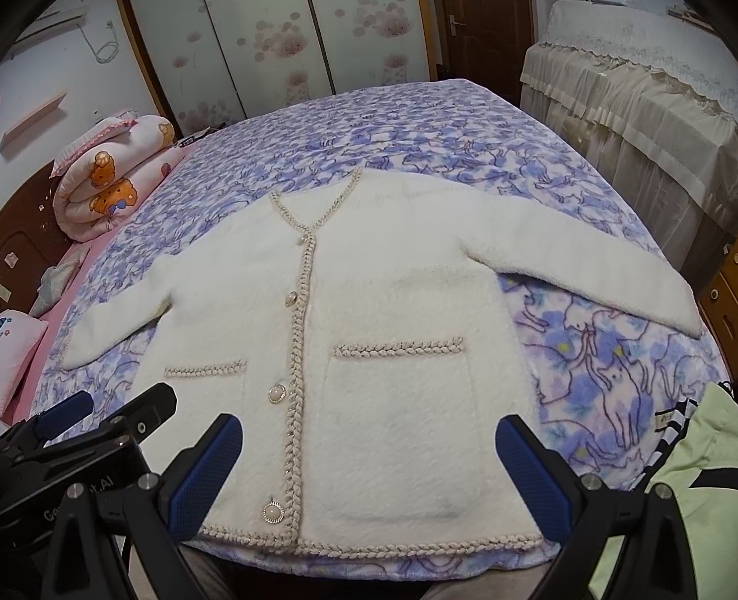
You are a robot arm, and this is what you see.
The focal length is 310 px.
(1) pixel [186, 224] vs pixel [408, 245], which is further away
Options: pixel [186, 224] | pixel [408, 245]
Solution: pixel [186, 224]
(2) How far does pixel [584, 250] lie from the point of view of this shot?
Options: 14.6 inches | 9.5 inches | 6.1 inches
Solution: 14.6 inches
(3) Pixel [336, 289] vs pixel [314, 478]: is the first one farther from the camera?
Options: No | Yes
Solution: Yes
(4) So how far is pixel [408, 245] from pixel [479, 292]?
Options: 3.0 inches | 5.0 inches | 1.8 inches | 1.1 inches
Solution: 5.0 inches
(5) I need the depth offset of pixel [479, 292] relative to pixel [457, 554], please.
Options: 2.3 inches | 6.4 inches | 3.8 inches
Solution: 6.4 inches
(6) Determine the distance from pixel [336, 289] to pixel [584, 250].
Options: 14.7 inches | 52.2 inches | 34.2 inches | 22.4 inches
Solution: 14.7 inches
(7) Compute the norm of the vector from pixel [314, 478] to pixel [457, 554].
Options: 11.8 inches | 6.3 inches | 22.1 inches | 41.7 inches
Solution: 6.3 inches
